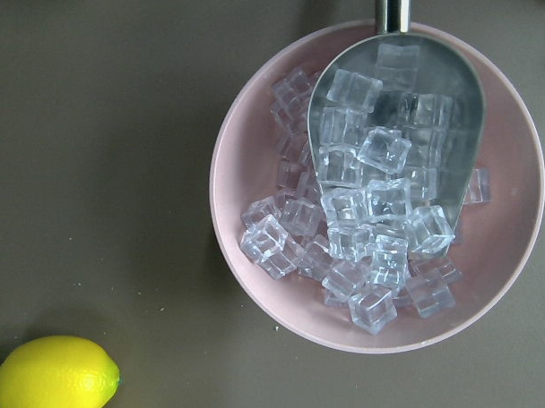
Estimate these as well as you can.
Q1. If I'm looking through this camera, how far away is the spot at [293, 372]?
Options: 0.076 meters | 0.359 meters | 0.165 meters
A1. 0.359 meters

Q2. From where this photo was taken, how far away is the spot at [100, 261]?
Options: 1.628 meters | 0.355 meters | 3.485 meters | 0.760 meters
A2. 0.355 meters

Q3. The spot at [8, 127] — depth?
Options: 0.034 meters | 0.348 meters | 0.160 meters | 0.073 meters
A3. 0.348 meters

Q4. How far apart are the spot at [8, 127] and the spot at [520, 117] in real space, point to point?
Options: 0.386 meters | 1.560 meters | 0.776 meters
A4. 0.386 meters

